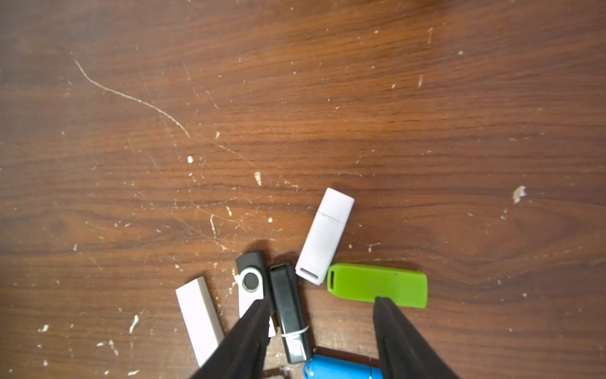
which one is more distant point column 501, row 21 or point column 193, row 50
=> Point column 193, row 50.
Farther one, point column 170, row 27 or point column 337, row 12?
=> Point column 170, row 27.
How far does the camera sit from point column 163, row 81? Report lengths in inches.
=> Roughly 7.4 inches.
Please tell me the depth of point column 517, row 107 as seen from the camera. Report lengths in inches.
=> Roughly 5.4 inches.
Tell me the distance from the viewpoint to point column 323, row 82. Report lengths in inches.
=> Roughly 6.4 inches.
